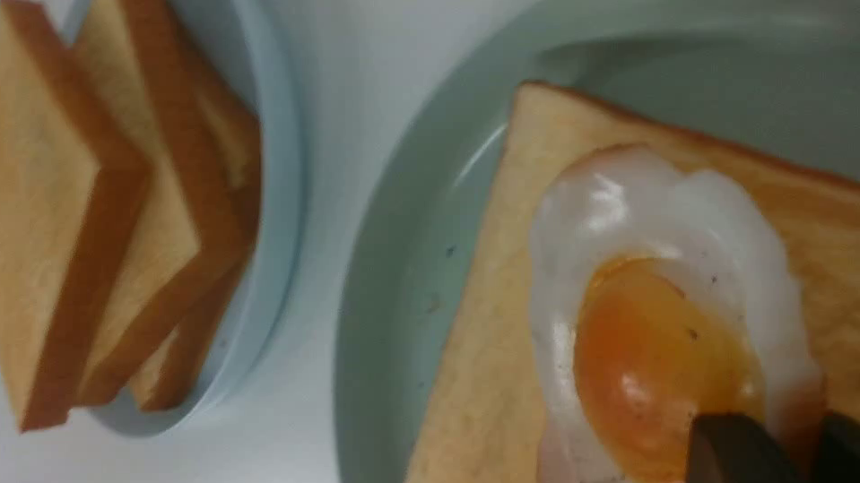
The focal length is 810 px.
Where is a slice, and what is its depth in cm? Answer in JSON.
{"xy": [55, 174], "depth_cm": 27.3}
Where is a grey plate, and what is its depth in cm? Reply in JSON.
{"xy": [815, 51], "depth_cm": 15.2}
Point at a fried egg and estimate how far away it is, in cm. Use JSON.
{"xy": [668, 331], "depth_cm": 11.1}
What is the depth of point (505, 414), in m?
0.181
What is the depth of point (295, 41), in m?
0.276
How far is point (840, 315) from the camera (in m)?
0.134
